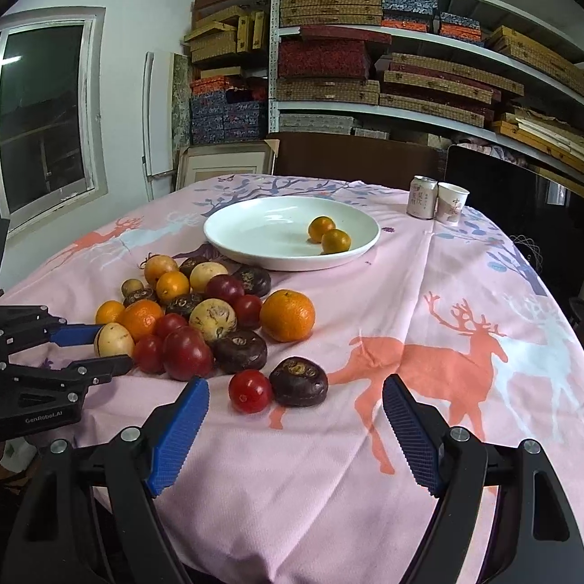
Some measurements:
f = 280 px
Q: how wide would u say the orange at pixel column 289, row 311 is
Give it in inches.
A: 1.8 inches
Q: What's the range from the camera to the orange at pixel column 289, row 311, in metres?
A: 0.222 metres
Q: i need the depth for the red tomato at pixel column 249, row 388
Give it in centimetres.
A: 16.9 centimetres
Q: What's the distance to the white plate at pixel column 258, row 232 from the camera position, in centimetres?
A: 42.5 centimetres
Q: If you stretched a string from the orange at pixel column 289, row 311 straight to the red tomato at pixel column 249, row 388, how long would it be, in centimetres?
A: 7.5 centimetres
